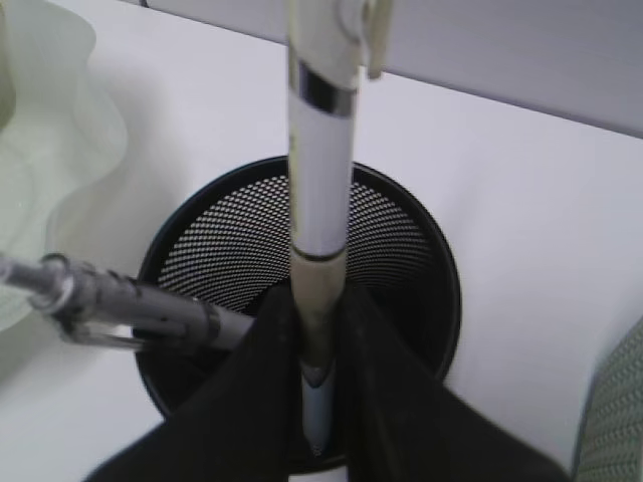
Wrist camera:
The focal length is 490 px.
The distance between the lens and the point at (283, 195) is 15.9 cm.
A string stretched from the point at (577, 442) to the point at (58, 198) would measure 26.4 cm.
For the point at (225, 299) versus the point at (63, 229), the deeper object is the point at (63, 229).
